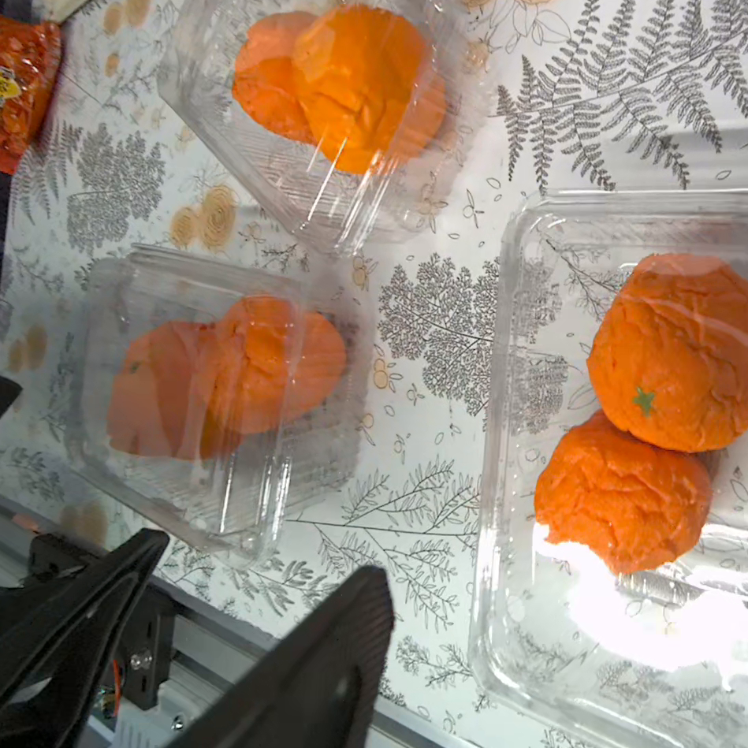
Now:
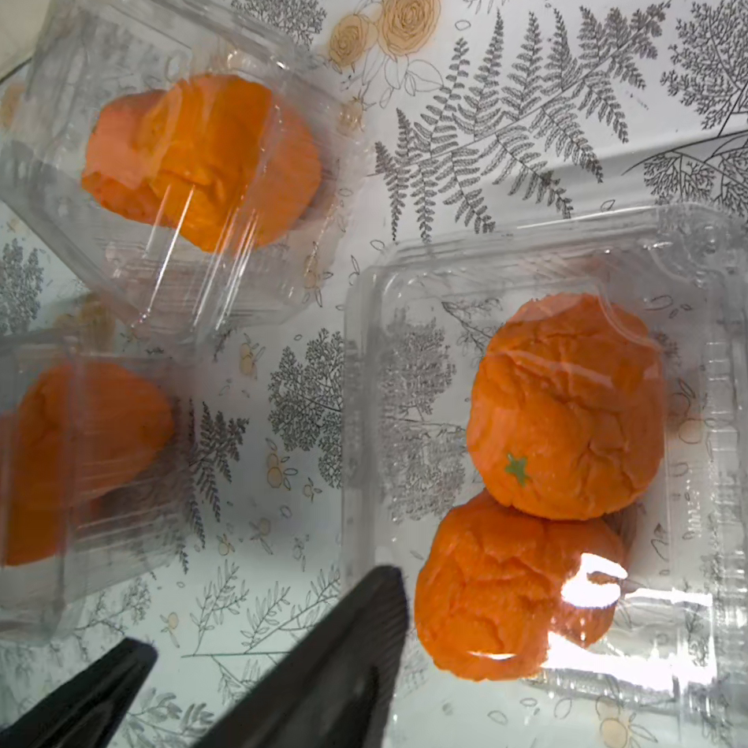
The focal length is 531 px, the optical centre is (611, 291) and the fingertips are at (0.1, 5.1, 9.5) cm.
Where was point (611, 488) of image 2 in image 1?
[720, 429]
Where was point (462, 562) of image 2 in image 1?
[587, 471]
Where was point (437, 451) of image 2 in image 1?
[537, 377]
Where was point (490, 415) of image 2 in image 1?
[624, 353]
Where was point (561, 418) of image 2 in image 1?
[692, 363]
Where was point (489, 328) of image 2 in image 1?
[597, 273]
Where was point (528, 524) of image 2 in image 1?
[643, 449]
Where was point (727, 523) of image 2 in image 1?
out of view
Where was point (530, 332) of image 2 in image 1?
[666, 285]
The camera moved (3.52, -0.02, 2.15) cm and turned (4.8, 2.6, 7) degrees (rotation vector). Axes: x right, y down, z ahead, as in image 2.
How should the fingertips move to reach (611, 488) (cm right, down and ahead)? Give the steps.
Match in image 1: (720, 429)
Lens distortion: small
Corrected for the turn = (720, 429) rotated by (-4.8, -2.6, -7) degrees = (716, 463)
Disparity in x = 716 − 611 = 105 px
Pixels from centre = 716 − 611 = 105 px
Depth = (focal length × move right − pixels from centre × move ahead) ÷ disparity = (531 × 3.52 − 105 × 2.15) ÷ 105 = (1869.12 − 225.75) ÷ 105 = 1643.37 ÷ 105 = 15.7 cm
Right of the camera ≈ 0.0 cm
Down from the camera ≈ 5.4 cm
From the fingertips = (right, down, depth) − fingertips = (0.0, 5.4, 15.7) − (0.1, 5.1, 9.5) = (-0.1, 0.3, 6.2) cm
Between the fingers? no
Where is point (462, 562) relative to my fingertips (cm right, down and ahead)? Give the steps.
Match in image 1: (587, 471)
Lens distortion: small
Corrected for the turn = (587, 471) rotated by (-4.8, -2.6, -7) degrees = (587, 526)
Disparity in x = 587 − 462 = 125 px
Pixels from centre = 587 − 611 = -24 px
Depth = (focal length × move right − pixels from centre × move ahead) ÷ disparity = (531 × 3.52 − (-24) × 2.15) ÷ 125 = (1869.12 − (-51.6)) ÷ 125 = 1920.72 ÷ 125 = 15.4 cm
Right of the camera ≈ -4.3 cm
Down from the camera ≈ 7.3 cm
From the fingertips = (right, down, depth) − fingertips = (-4.3, 7.3, 15.4) − (0.1, 5.1, 9.5) = (-4.4, 2.2, 5.9) cm
Between the fingers? no
